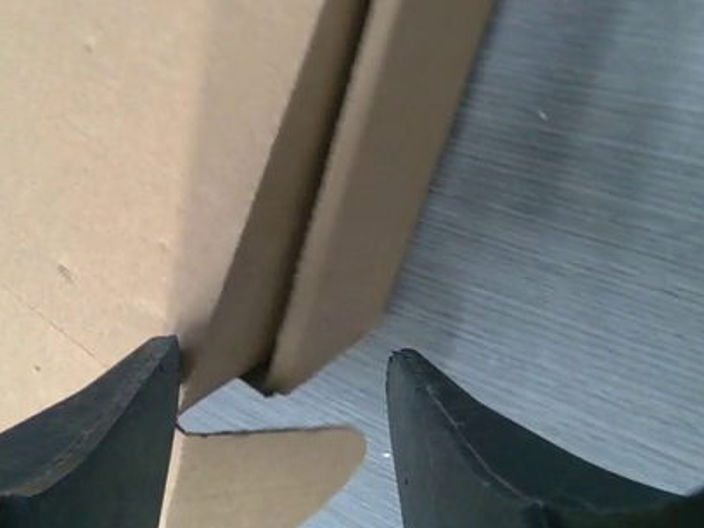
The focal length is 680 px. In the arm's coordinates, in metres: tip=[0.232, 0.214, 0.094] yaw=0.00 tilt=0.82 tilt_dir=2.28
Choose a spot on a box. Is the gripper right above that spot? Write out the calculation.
Box: pixel (76, 111)
Going straight down, the gripper lands at: (431, 274)
Error right in the picture ≈ -0.057 m
Error up in the picture ≈ 0.051 m
Picture right, in the arm's axes = (cos(yaw), sin(yaw)) = (cos(0.00), sin(0.00)) = (1.000, 0.000)
Picture up, in the arm's axes = (-sin(yaw), cos(yaw)) = (0.000, 1.000)
Move = error right × picture right + error up × picture up = -0.057 × (1.000, 0.000) + 0.051 × (0.000, 1.000) = (-0.057, 0.051) m
Target = tip + move = (0.232, 0.214) + (-0.057, 0.051) = (0.175, 0.265) m
Length of the move = √((-0.057)² + 0.051²) = 0.076 m
Lined up (within 0.02 m)? 0.076 ≥ 0.02, so no
